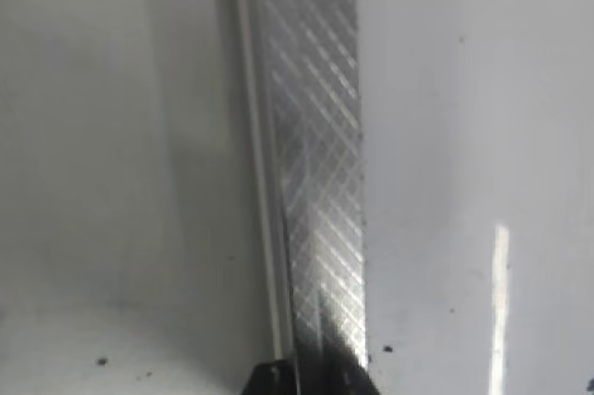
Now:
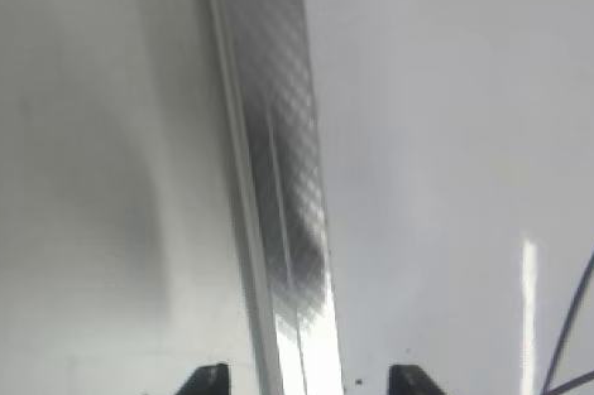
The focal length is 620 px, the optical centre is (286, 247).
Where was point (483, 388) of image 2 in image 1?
[536, 362]
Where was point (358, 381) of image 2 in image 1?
[386, 348]
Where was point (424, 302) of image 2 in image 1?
[474, 251]
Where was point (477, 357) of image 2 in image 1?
[532, 324]
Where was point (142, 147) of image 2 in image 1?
[113, 13]
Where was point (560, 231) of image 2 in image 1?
out of view
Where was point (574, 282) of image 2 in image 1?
out of view
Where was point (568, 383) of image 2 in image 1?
out of view
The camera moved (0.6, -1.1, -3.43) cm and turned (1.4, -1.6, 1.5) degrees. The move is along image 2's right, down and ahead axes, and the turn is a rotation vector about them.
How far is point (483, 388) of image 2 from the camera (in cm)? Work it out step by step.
Same point in image 1: (536, 362)
Lens distortion: small
Without the rotation = (536, 362) rotated by (-1.4, 1.6, -1.5) degrees = (561, 372)
Disparity in x = 561 - 483 = 78 px
Pixels from centre = 561 - 286 = 275 px
Depth = (focal length * move right - pixels from centre * move ahead) / disparity = (620 * 0.6 - 275 * (-3.43)) / 78 = (372 - (-943.25)) / 78 = 1315.25 / 78 = 16.9 cm
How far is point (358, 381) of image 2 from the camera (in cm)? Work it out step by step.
Same point in image 1: (386, 348)
Lens distortion: small
Without the rotation = (386, 348) rotated by (-1.4, 1.6, -1.5) degrees = (407, 361)
Disparity in x = 407 - 358 = 49 px
Pixels from centre = 407 - 286 = 121 px
Depth = (focal length * move right - pixels from centre * move ahead) / disparity = (620 * 0.6 - 121 * (-3.43)) / 49 = (372 - (-415.03)) / 49 = 787.03 / 49 = 16.1 cm
